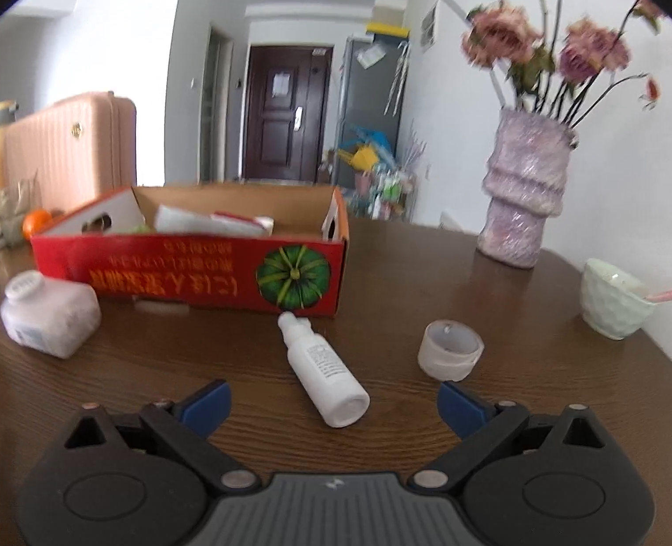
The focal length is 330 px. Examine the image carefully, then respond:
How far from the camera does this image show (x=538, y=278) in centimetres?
43.6

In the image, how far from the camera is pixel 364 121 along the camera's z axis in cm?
274.8

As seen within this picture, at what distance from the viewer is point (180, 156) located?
275.1 cm

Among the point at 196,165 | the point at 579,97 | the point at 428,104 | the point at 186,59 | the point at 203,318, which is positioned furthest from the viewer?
the point at 196,165

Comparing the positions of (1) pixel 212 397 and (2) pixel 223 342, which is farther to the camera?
(2) pixel 223 342

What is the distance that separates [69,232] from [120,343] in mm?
191

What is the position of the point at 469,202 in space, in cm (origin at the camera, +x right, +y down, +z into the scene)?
(51.3, -28.0, 117.8)

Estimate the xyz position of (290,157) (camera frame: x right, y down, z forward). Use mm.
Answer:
(-649, -1696, 4540)

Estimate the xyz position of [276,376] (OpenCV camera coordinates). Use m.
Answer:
(-0.040, 0.069, 0.208)

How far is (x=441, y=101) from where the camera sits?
1.56 meters

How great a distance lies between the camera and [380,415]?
0.19 m

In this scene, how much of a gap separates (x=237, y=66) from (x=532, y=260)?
4515 mm

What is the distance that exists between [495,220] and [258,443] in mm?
462

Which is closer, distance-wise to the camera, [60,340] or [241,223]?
[60,340]

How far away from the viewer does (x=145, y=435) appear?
0.227 ft

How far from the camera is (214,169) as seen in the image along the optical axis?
379.5 cm

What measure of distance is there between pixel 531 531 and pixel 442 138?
5.745 ft

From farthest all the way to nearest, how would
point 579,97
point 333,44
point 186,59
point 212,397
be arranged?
1. point 333,44
2. point 186,59
3. point 579,97
4. point 212,397

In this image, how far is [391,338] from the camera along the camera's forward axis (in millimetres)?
262

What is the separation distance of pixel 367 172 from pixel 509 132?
209.7 centimetres

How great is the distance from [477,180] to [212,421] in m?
1.23

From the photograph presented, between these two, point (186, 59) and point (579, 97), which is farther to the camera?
point (186, 59)

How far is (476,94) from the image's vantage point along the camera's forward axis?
110.8cm
